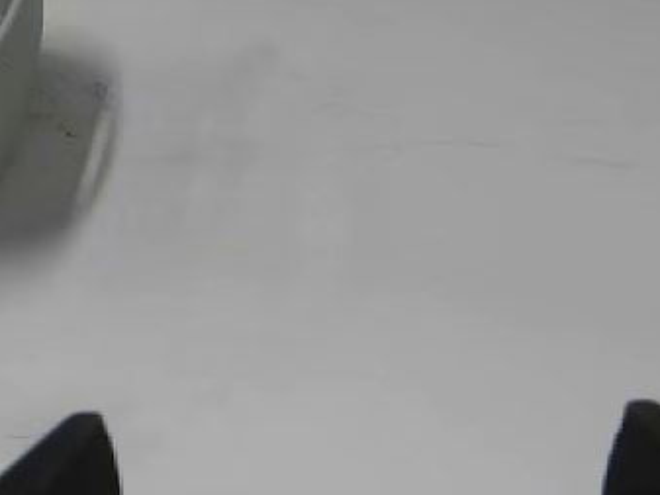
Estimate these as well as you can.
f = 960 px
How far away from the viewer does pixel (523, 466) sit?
33.7 centimetres
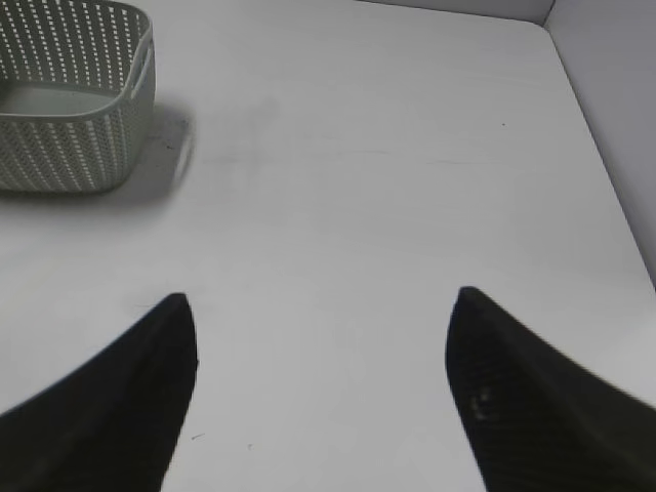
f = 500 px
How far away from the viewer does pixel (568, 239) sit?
40.1 centimetres
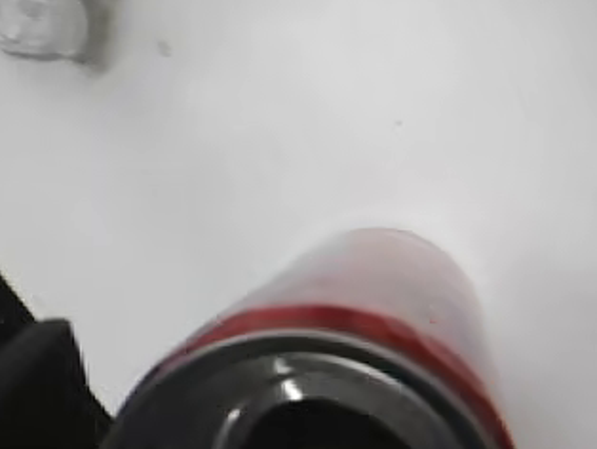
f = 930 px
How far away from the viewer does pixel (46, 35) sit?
23.5 centimetres
